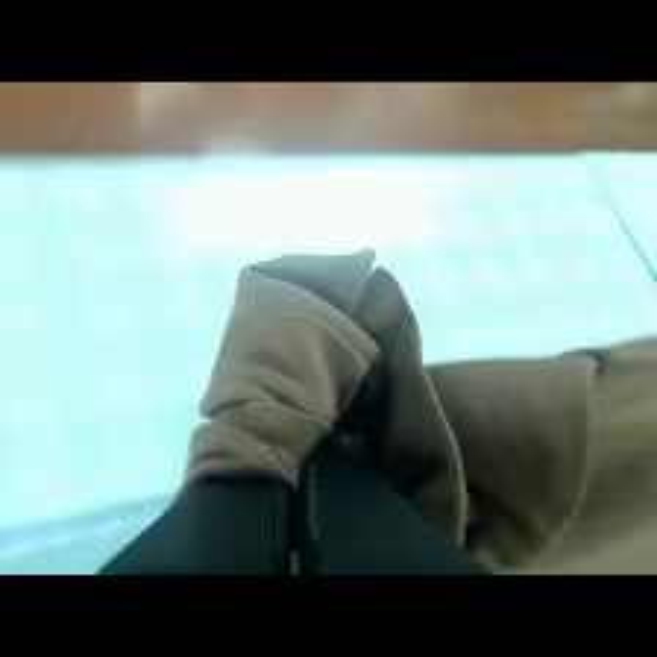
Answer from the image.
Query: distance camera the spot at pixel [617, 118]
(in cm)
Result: 112.0 centimeters
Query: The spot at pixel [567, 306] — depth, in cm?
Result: 86.7 centimeters
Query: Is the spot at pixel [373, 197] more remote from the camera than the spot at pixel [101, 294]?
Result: Yes
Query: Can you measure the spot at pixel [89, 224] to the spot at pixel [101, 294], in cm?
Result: 8.1 centimeters
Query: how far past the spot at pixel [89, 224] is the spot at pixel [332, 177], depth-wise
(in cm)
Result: 15.2 centimeters
